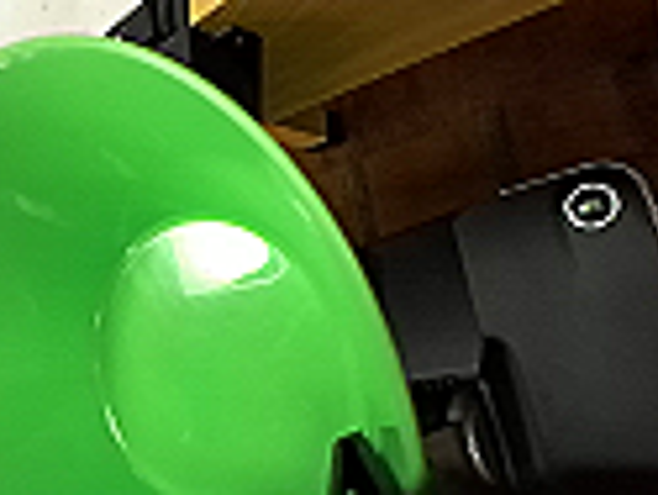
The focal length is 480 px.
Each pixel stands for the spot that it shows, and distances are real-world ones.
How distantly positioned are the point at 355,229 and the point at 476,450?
64.8 centimetres

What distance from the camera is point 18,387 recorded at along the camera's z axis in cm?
18.2

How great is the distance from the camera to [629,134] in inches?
31.31

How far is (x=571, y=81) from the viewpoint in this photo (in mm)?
844

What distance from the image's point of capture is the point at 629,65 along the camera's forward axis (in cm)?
79.4

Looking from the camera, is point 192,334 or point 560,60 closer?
point 192,334

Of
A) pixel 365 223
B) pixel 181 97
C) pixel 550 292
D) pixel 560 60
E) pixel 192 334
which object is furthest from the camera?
pixel 365 223

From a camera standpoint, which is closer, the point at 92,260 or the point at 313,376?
the point at 313,376

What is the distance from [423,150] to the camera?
100.8 centimetres

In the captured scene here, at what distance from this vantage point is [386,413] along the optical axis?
0.116 metres

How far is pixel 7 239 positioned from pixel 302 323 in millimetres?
125

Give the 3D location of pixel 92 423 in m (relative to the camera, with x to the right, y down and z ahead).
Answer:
(-0.094, 0.070, 0.186)

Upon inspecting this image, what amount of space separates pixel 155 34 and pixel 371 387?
225mm

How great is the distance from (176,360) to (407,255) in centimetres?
62.5

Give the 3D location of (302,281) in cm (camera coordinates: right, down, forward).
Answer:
(-0.9, 1.2, 16.2)

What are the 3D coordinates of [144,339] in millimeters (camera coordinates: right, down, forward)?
(-73, 36, 185)

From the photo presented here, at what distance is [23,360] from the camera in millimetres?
185

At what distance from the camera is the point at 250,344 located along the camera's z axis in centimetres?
16.9

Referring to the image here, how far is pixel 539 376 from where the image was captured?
1.954 feet

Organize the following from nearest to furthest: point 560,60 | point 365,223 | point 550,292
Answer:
point 550,292, point 560,60, point 365,223

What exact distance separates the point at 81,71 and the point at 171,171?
0.041 metres

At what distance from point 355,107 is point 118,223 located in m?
0.989

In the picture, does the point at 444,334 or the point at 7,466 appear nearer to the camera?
the point at 7,466
